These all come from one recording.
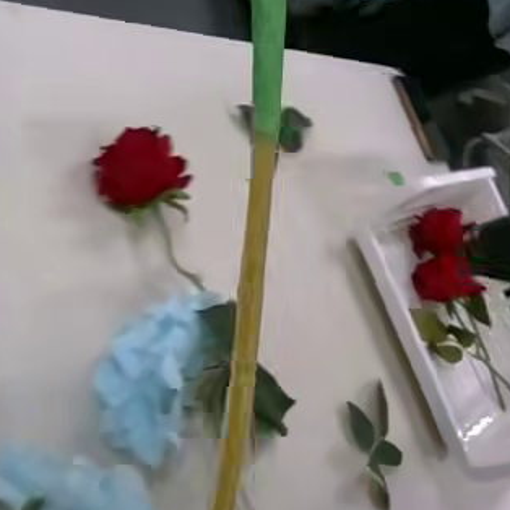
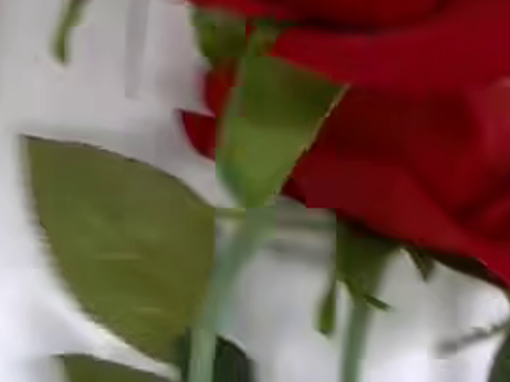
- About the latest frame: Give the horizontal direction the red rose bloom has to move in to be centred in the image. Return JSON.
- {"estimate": "left"}
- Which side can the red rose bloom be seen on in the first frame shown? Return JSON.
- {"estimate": "right"}
